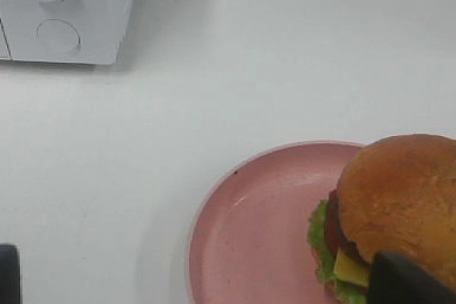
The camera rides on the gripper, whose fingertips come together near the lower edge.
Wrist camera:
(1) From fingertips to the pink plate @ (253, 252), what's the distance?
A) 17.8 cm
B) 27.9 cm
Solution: B) 27.9 cm
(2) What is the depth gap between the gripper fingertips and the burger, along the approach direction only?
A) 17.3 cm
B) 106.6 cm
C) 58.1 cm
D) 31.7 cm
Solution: A) 17.3 cm
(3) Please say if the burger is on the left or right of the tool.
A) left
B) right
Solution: B) right
